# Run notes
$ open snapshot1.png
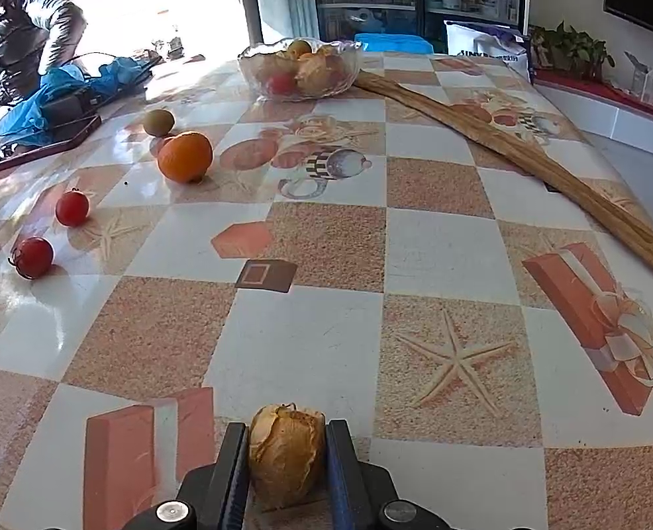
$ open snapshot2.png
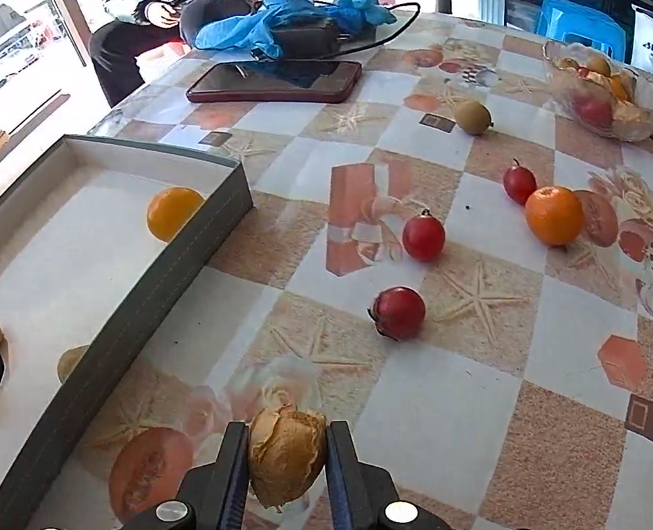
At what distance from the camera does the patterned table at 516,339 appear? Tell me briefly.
Depth: 179 mm.
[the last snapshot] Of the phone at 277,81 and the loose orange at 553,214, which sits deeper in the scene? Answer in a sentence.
The phone is the more distant one.
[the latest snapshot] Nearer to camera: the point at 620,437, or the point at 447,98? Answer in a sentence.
The point at 620,437 sits closer.
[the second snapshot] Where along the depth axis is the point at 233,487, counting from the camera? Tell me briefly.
Roughly 79 mm.
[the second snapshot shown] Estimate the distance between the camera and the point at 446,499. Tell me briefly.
Somewhere near 138 mm.
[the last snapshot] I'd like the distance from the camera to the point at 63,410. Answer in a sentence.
The camera is 152 mm from the point at 63,410.
